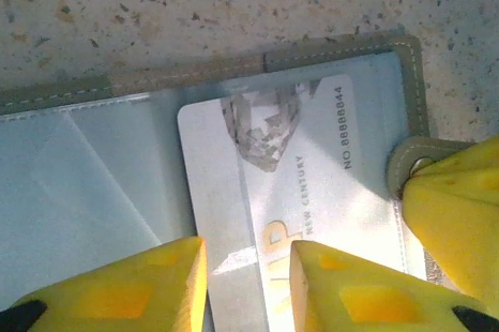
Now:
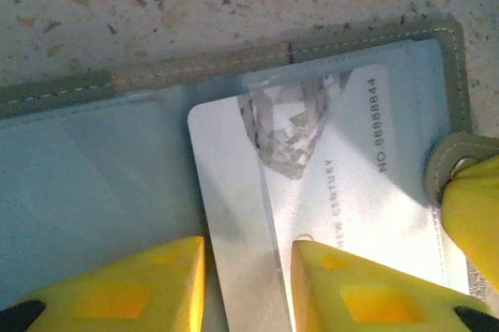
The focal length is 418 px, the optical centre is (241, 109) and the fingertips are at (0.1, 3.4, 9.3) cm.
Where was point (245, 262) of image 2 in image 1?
[226, 251]
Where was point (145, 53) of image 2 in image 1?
[124, 63]
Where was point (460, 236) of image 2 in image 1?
[419, 227]
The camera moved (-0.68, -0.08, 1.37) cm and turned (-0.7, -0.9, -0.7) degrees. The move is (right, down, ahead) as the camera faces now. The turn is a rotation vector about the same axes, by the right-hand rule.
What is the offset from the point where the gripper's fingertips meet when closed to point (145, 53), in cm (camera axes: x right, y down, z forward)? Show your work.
Same point in image 1: (124, 63)
Lens distortion: small
Corrected for the turn = (124, 63) rotated by (0.7, 0.9, 0.7) degrees = (131, 57)
Shift in x = 131 - 145 = -14 px
Pixels from centre = 131 - 241 = -110 px
Depth = (focal length · move right - pixels from centre · move ahead) / shift = (418 · (-0.68) - (-110) · 1.37) / (-14) = (-284.24 - (-150.7)) / (-14) = -133.54 / (-14) = 9.5 cm
Right of the camera = (x - centre x) · depth / focal length = (145 - 241) · 9.5 / 418 = -2.2 cm
Down from the camera = (y - centre y) · depth / focal length = (53 - 109) · 9.5 / 418 = -1.3 cm
From the fingertips = (right, down, depth) - fingertips = (-2.2, -1.3, 9.5) - (0.1, 3.4, 9.3) = (-2.3, -4.7, 0.2) cm
Would closing now pinch that exact spot? no
